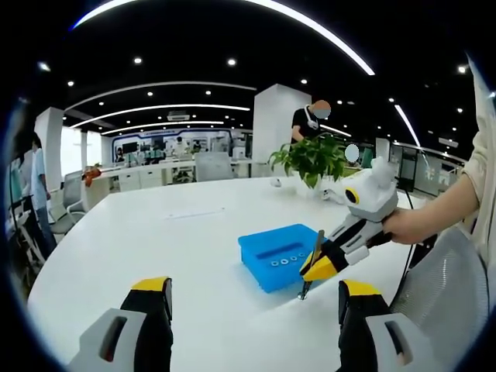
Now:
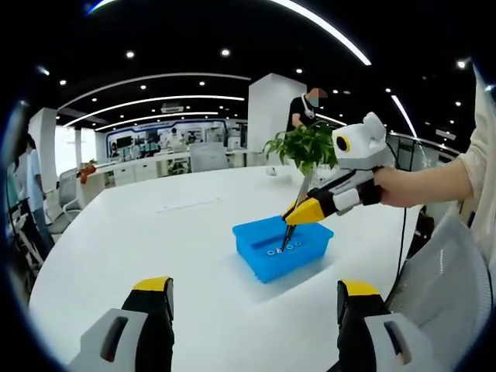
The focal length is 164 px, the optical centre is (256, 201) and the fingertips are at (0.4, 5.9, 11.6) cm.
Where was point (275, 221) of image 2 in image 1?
[280, 232]
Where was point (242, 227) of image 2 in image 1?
[247, 238]
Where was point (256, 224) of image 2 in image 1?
[262, 235]
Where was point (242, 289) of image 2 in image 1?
[246, 298]
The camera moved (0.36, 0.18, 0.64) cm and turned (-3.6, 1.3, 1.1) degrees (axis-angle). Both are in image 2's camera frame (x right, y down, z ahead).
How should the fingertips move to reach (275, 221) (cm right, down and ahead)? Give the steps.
Match in image 1: (280, 232)
Lens distortion: small
Corrected for the turn = (280, 232) rotated by (3.6, -1.3, -1.1) degrees = (276, 221)
Disparity in x = 276 − 275 = 1 px, too small to triangulate
Depth ≈ 35.6 cm
Right of the camera = (x − centre x) × depth / focal length = (275 − 256) × 35.6 / 164 = 4.1 cm
Down from the camera = (y − centre y) × depth / focal length = (221 − 201) × 35.6 / 164 = 4.3 cm
Offset = (right, down, depth) − fingertips = (4.1, 4.3, 35.6) − (0.4, 5.9, 11.6) = (3.7, -1.6, 24.0) cm
Would closing now pinch that exact spot? no
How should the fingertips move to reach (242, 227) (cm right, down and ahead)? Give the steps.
Match in image 1: (247, 238)
Lens distortion: small
Corrected for the turn = (247, 238) rotated by (3.6, -1.3, -1.1) degrees = (244, 228)
Disparity in x = 244 − 242 = 2 px, too small to triangulate
Depth ≈ 31.7 cm
Right of the camera ≈ -2.9 cm
Down from the camera ≈ 5.0 cm
Offset = (right, down, depth) − fingertips = (-2.9, 5.0, 31.7) − (0.4, 5.9, 11.6) = (-3.3, -0.9, 20.1) cm
Would closing now pinch that exact spot? no
